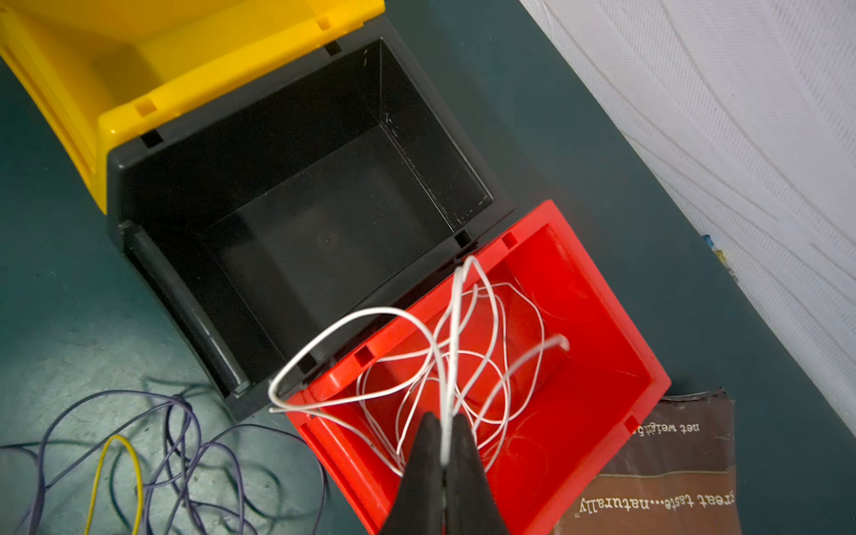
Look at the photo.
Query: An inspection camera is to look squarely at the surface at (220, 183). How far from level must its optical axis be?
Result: 1 deg
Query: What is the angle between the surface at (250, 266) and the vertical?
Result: 87 deg
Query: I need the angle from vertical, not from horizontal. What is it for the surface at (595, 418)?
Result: 4 deg
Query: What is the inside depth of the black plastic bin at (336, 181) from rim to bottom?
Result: 8.0 centimeters
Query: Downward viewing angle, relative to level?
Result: 76 deg
